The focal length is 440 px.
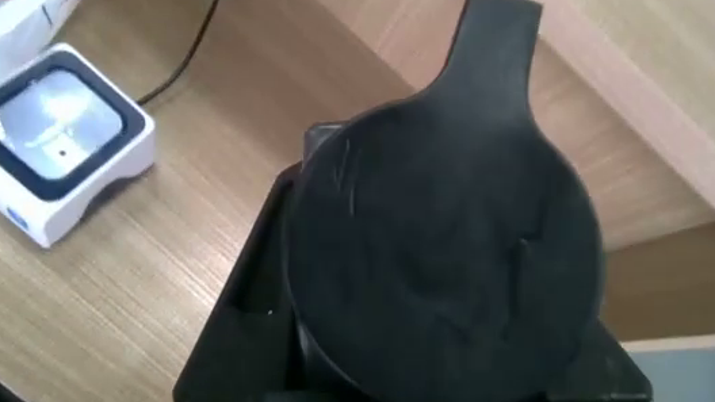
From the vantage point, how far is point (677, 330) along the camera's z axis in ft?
1.37

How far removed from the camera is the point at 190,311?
1.132ft

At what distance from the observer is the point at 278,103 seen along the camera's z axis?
42.9 centimetres

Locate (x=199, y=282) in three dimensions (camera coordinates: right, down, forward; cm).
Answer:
(-12.8, 6.6, 35.4)

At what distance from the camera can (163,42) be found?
39.3 centimetres

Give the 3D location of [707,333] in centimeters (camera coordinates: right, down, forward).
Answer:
(30.6, 11.6, 39.6)

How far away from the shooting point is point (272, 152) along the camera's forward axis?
41.1cm

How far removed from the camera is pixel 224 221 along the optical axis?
376 millimetres

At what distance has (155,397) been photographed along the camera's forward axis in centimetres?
32.4

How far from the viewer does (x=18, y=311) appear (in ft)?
0.99

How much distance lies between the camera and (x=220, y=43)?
42.1cm
